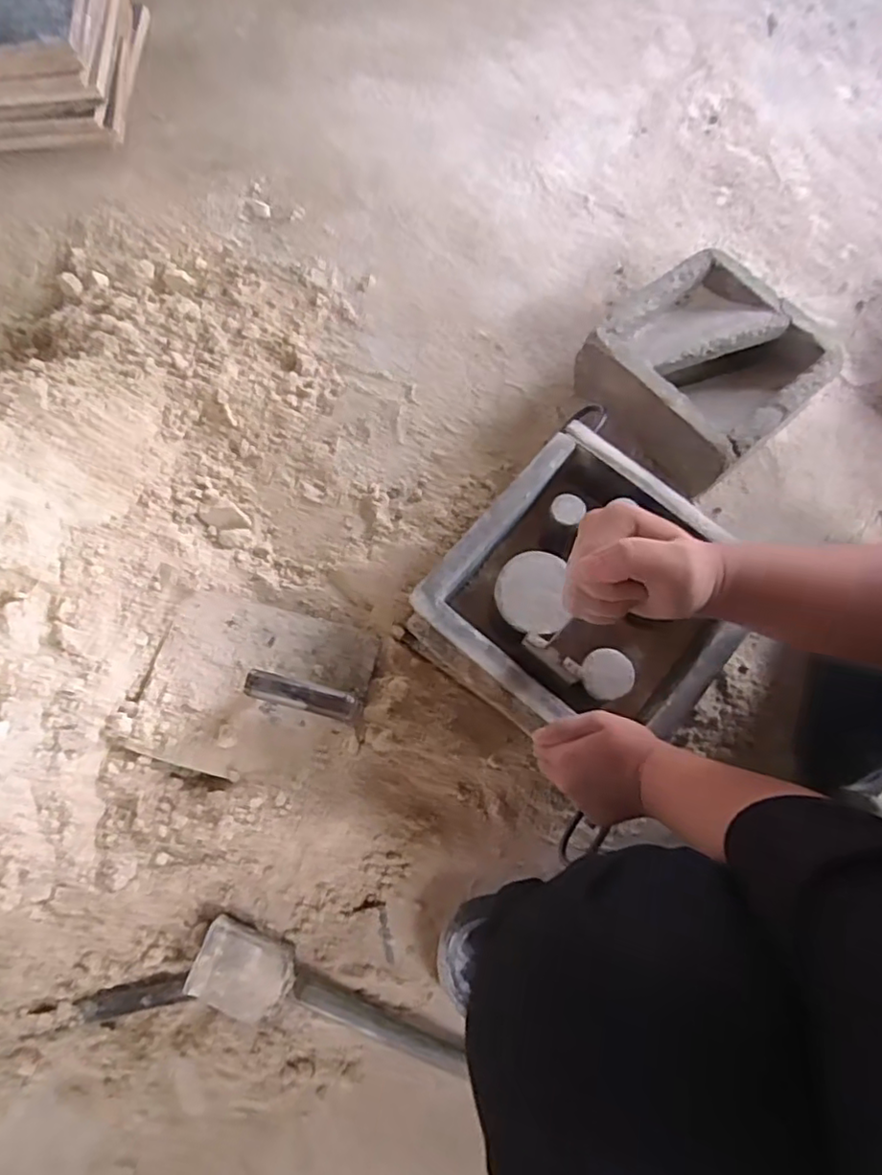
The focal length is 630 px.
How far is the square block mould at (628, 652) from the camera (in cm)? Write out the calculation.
Edges: (690, 502), (498, 714)
Real size ≈ 26.3 cm
Size in the image = √((690 − 498)² + (714 − 502)²) = 286 px
Depth = focal length × real size ÷ size in the image = 630 × 26.3 ÷ 286 = 57.9 cm
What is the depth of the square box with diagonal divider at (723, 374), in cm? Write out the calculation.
Edges: (616, 447), (773, 290)
Real size ≈ 24.3 cm
Size in the image = √((773 − 616)² + (447 − 290)²) = 222 px
Depth = focal length × real size ÷ size in the image = 630 × 24.3 ÷ 222 = 69.0 cm
